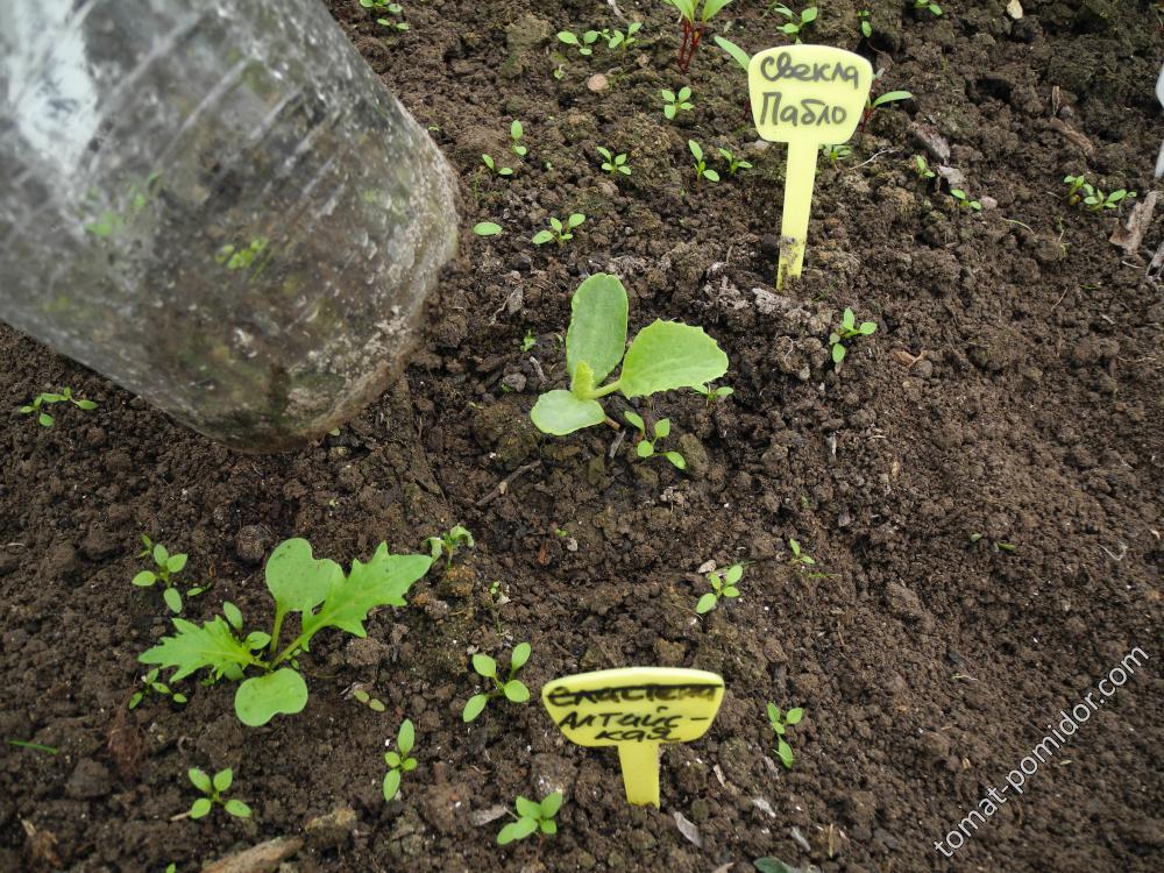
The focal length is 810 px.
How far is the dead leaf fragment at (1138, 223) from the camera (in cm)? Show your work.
Edge pixels: (1154, 190), (1126, 254)
Actual size ≈ 3.8 cm
Apparent size = √((1154 − 1126)² + (254 − 190)²) = 70 px
Depth = focal length × actual size / apparent size = 810 × 3.8 / 70 = 44.0 cm
